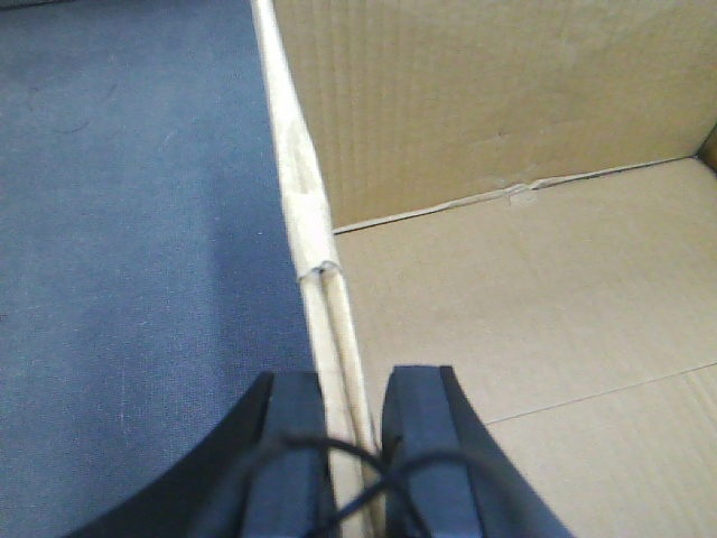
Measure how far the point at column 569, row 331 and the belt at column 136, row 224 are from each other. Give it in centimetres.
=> 37.1 centimetres.
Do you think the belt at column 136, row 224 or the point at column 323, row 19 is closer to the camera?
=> The point at column 323, row 19.
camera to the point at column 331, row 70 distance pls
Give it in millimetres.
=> 265 millimetres.
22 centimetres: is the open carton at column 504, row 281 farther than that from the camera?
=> Yes.
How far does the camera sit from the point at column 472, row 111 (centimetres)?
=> 31.5 centimetres.
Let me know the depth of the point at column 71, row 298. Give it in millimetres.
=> 460 millimetres.
